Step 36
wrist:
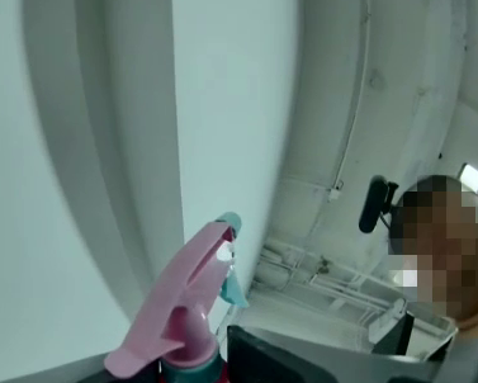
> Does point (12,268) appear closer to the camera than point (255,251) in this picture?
yes
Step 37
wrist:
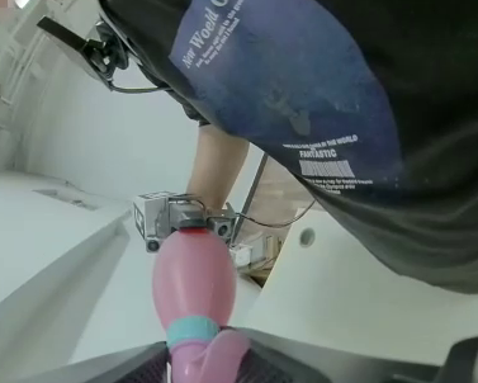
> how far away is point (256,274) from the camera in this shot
Estimated at 1492 millimeters.
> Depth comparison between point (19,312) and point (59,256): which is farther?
Point (59,256) is deeper.
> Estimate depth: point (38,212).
It's about 650 millimeters away.
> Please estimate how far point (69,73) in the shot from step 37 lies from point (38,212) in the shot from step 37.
2281 millimeters
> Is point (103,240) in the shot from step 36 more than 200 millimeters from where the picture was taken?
yes
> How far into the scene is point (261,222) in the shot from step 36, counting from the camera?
Looks like 1533 millimeters.
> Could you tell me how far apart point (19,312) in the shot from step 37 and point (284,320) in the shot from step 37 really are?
My estimate is 744 millimeters.
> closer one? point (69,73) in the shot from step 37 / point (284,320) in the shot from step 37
Point (284,320) in the shot from step 37 is the nearer one.
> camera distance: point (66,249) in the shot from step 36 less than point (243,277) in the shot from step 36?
yes
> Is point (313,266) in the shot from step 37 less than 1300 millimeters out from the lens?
yes
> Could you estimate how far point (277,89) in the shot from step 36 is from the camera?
Maybe 886 millimeters.
